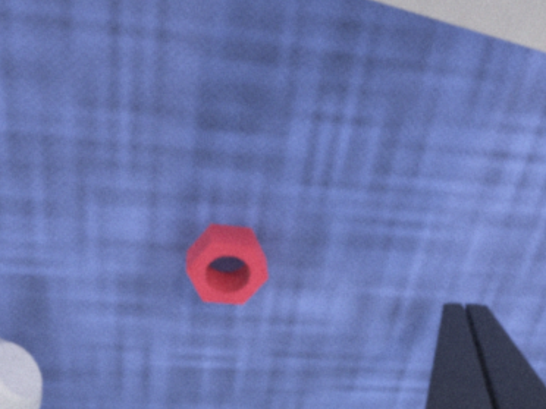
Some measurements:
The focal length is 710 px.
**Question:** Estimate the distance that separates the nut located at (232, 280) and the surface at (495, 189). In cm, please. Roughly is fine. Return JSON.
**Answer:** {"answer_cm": 5}

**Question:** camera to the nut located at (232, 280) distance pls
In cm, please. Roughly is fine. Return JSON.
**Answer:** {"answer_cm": 13}

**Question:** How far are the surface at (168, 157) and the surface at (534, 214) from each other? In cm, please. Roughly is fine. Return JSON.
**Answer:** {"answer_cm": 7}

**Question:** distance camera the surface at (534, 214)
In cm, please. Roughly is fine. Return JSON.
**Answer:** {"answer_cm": 14}

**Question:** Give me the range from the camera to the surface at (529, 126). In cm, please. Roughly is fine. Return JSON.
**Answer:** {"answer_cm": 13}

